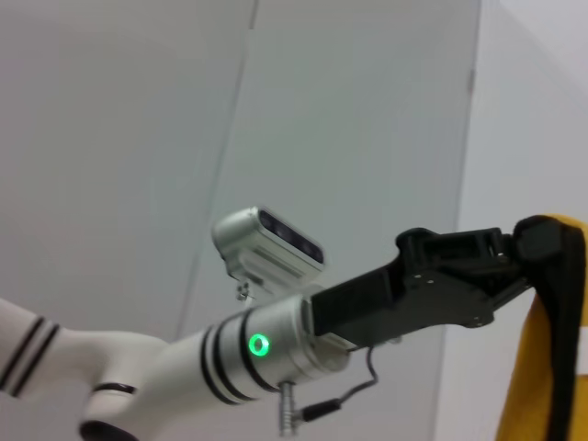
**Question:** does the camera sit more than 0.4 m from the point at x=133, y=235
**Answer:** yes

**Question:** How far from the camera would you say the point at x=345, y=147 is (metres)?
**Answer:** 0.77 m

**Question:** Based on this photo, what's the distance between the point at x=38, y=281 and the point at x=133, y=235 (metres)?
**Answer:** 0.11 m

**Question:** the depth at the point at x=38, y=281 (metres)?
**Answer:** 0.63 m

**Question:** Straight-line distance, the point at x=19, y=299 to the point at x=81, y=216 (metres)?
**Answer:** 0.11 m

**Question:** Please tell me the depth of the point at x=81, y=216 as seen from the camera. Report lengths in metres.
**Answer:** 0.65 m

**Question:** Could you tell me how far apart the point at x=193, y=225 and the point at x=412, y=139 really are (metres)?
**Answer:** 0.34 m

